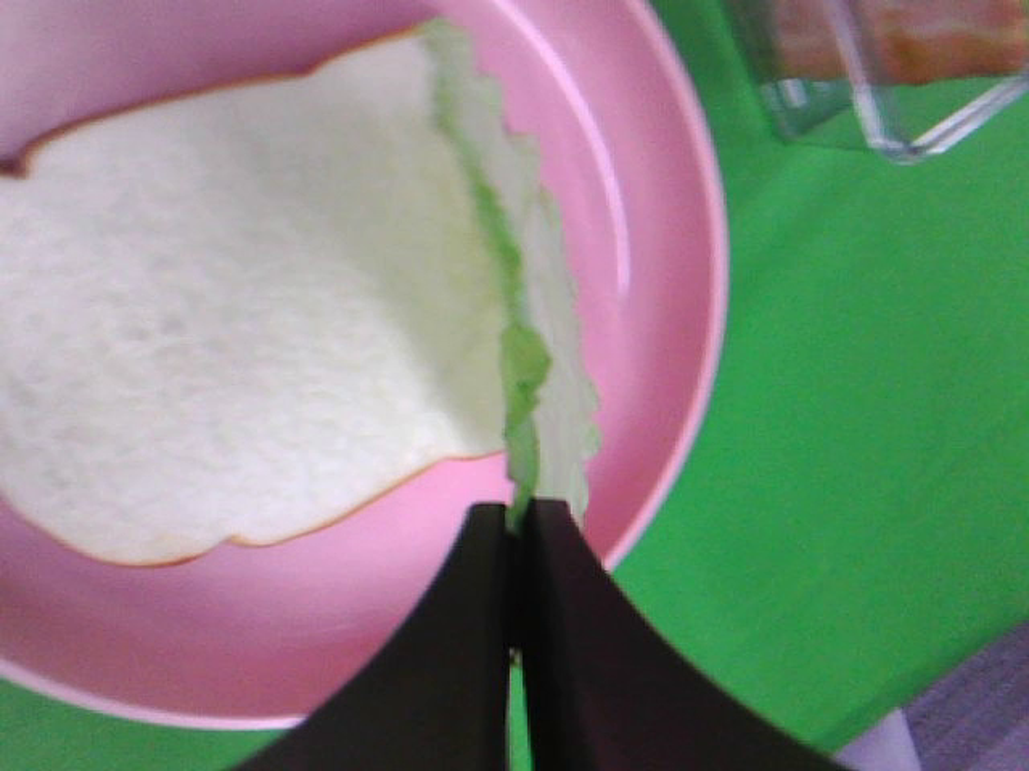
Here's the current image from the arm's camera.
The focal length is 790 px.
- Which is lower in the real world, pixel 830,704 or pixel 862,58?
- pixel 830,704
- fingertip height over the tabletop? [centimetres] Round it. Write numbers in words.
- ten centimetres
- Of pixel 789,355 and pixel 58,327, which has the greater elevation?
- pixel 58,327
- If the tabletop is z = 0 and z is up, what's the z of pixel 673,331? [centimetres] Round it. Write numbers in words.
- two centimetres
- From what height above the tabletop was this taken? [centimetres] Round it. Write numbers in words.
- twenty-one centimetres
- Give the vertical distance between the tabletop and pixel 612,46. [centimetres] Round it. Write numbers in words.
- three centimetres
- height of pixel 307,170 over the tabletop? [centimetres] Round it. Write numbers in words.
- three centimetres
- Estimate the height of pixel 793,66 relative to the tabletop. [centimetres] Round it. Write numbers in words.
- two centimetres
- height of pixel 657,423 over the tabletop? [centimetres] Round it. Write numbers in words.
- two centimetres
